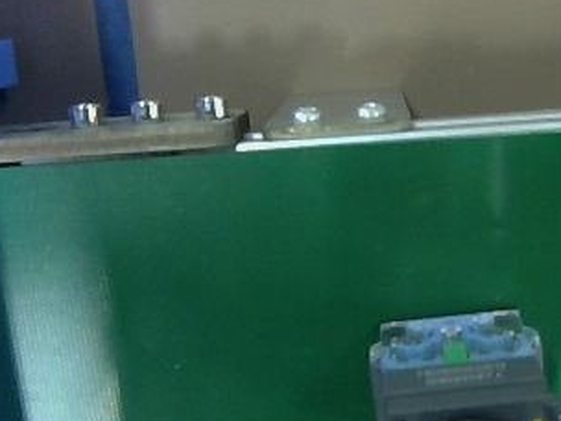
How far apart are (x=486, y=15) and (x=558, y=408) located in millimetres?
123

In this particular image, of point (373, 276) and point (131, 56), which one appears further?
point (131, 56)

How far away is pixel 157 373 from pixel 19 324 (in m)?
0.03

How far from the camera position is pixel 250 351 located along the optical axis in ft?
0.67

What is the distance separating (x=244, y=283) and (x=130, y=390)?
38 mm

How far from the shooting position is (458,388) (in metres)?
0.18

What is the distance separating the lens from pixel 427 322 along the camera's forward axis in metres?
0.20

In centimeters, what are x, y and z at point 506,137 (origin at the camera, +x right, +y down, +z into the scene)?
(5.0, -1.6, 18.5)

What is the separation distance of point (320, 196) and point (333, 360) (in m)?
0.04

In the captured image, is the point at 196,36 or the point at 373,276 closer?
the point at 373,276

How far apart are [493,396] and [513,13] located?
0.12 meters

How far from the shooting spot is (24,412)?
0.21 meters

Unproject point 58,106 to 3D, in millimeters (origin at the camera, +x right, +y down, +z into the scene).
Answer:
(-66, -31, 268)

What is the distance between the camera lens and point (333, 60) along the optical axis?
25.4 centimetres

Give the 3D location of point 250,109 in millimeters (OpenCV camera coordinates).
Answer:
(-9, -30, 261)

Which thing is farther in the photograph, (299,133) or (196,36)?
(196,36)

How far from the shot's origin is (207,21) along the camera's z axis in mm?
256

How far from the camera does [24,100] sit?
268mm

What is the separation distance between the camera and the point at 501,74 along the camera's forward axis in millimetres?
249

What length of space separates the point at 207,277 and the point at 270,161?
0.101 feet

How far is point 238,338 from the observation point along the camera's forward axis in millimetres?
203
